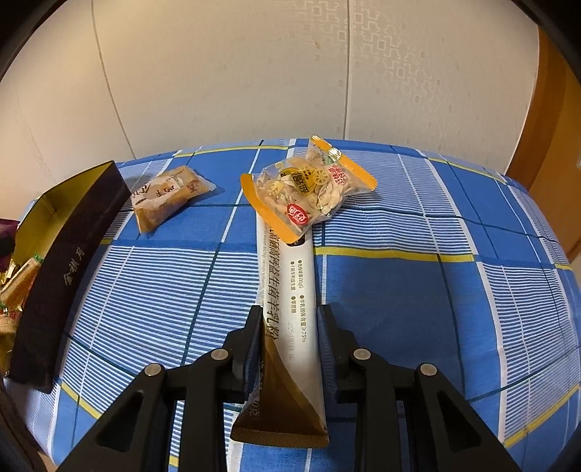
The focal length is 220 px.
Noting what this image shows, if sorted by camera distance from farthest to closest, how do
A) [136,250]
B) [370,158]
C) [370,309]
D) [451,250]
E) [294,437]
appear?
[370,158] → [136,250] → [451,250] → [370,309] → [294,437]

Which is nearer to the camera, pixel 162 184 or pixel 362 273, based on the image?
pixel 362 273

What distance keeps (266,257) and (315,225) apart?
52 mm

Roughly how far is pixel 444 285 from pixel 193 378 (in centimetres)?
16.1

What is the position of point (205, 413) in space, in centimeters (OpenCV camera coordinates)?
(-2.4, 4.7, 5.0)

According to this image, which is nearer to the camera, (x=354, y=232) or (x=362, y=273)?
(x=362, y=273)

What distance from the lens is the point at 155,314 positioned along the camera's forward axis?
132mm

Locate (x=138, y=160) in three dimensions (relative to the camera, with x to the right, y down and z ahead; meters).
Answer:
(-0.255, -0.159, 0.292)

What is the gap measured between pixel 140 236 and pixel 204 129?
0.218 metres

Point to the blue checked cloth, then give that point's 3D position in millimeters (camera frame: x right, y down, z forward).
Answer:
(436, 291), at (103, 26, 129)

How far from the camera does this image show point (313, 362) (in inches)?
4.23

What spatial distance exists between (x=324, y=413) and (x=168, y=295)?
0.126m

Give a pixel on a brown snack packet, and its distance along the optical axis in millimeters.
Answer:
(167, 198), 177 millimeters

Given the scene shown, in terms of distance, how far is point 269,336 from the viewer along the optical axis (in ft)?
0.364

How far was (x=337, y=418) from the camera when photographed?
0.295ft

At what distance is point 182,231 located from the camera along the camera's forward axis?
0.178 metres

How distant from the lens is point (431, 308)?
0.122m

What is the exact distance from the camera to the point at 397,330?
116 millimetres

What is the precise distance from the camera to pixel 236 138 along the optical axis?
1.025 feet
